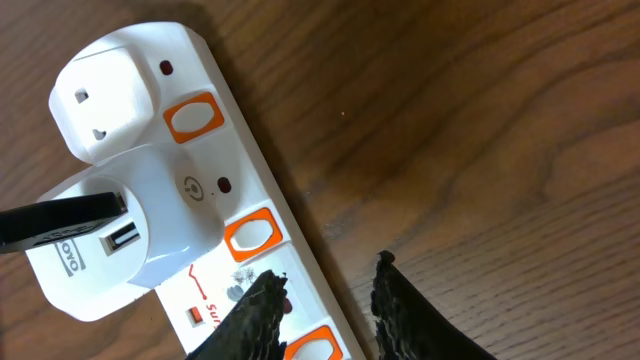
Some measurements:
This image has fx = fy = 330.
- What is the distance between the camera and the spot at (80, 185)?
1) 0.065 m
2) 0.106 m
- 2
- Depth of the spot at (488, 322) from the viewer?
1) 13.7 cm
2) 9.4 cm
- 1
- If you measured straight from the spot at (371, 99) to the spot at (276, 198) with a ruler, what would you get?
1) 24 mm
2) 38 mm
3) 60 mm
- 3
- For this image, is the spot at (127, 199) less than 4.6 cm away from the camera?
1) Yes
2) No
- 2
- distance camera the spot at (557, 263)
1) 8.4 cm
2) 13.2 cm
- 2
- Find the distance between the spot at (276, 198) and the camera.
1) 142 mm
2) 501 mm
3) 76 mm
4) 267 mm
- 1
